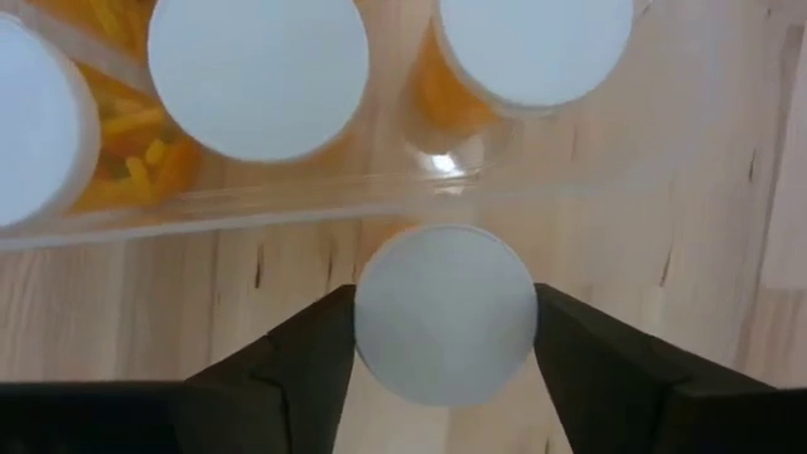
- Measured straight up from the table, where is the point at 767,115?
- 0.0 centimetres.
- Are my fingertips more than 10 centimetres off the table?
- No.
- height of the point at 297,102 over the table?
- 7.0 centimetres.
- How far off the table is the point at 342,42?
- 7.0 centimetres.
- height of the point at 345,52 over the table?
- 7.0 centimetres.
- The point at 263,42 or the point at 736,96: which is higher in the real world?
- The point at 263,42.
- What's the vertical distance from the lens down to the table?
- 16.0 centimetres.
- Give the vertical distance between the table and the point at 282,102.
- 7.0 centimetres.
